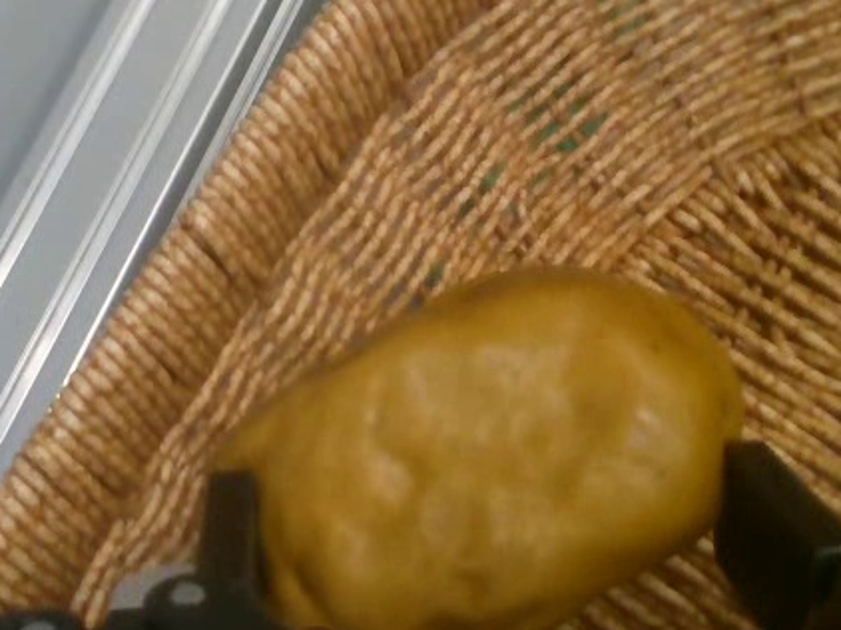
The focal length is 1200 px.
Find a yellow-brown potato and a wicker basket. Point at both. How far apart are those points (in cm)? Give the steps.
Yellow-brown potato: pixel (513, 451), depth ≈ 16.5 cm
Wicker basket: pixel (618, 56), depth ≈ 23.4 cm
Offset across the image ≈ 7.6 cm
Depth offset = 23.4 − 16.5 = 6.9 cm
Distance = √(offset across the image² + depth offset²) = √(7.6² + 6.9²) = 10.3 cm
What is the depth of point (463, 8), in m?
0.215
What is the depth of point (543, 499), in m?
0.163
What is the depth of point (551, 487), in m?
0.163
